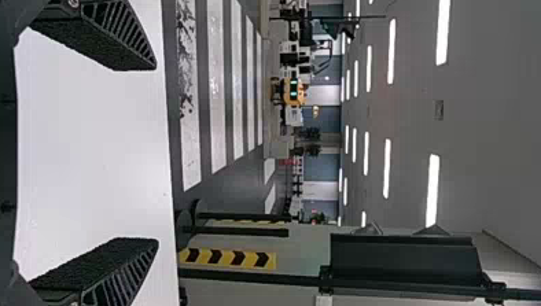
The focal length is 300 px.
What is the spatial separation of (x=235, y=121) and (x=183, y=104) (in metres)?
1.707

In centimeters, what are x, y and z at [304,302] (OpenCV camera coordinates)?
(26.1, 116.4, 231.3)

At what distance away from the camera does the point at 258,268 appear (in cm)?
231.6

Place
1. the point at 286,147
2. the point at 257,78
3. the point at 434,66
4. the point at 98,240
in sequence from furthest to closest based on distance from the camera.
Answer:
1. the point at 286,147
2. the point at 257,78
3. the point at 434,66
4. the point at 98,240

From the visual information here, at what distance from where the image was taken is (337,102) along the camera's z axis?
34.911 feet

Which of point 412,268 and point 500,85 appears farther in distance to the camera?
point 500,85

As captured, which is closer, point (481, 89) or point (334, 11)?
point (481, 89)

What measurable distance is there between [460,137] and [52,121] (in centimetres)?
372.7

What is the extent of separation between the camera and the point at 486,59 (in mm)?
2799

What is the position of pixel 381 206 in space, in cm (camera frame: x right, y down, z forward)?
(249.6, 121.2, 676.1)

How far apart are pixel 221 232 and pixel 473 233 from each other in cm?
234.0

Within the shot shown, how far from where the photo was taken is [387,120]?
6295 mm

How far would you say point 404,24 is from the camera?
208.03 inches

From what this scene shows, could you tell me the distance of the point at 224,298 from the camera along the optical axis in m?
2.389

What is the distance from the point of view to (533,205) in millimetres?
2211

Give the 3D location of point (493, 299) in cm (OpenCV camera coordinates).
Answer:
(102.4, 67.6, 137.2)

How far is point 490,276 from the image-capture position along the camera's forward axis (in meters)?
2.081

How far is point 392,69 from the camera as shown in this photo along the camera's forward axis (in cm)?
602.0

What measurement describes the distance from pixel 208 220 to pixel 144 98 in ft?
8.368

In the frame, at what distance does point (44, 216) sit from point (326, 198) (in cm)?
1101.1

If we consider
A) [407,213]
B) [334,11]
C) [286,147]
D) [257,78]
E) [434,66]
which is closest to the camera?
[434,66]

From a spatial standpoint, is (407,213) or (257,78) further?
(257,78)

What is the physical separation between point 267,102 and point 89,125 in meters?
6.491
